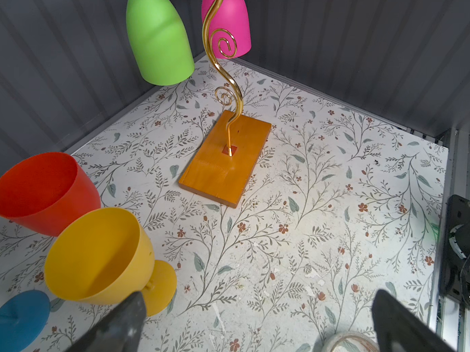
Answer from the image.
Suppose the image were accidentally flipped left-to-right. On which side of centre would the yellow plastic goblet then be, left or right?
Answer:
right
Which side of the yellow plastic goblet is its near side to the gripper, left or right, as the camera sees it?
Answer:
right
